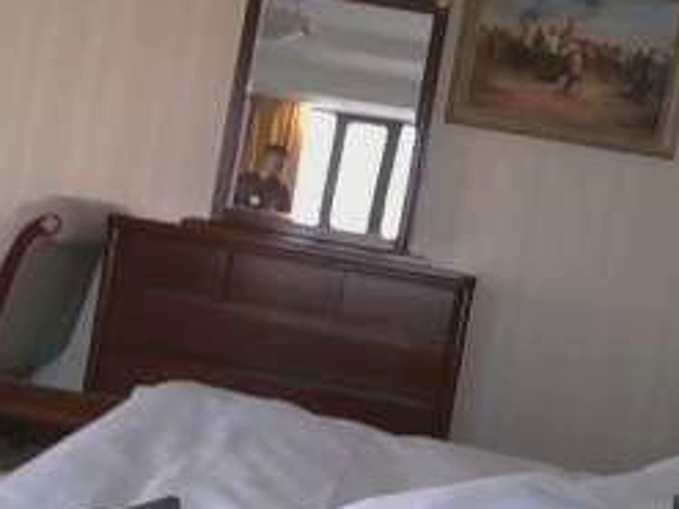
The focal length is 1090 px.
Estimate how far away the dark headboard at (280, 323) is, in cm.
337.8
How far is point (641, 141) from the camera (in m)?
3.73
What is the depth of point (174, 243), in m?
3.35
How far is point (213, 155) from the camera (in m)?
3.81
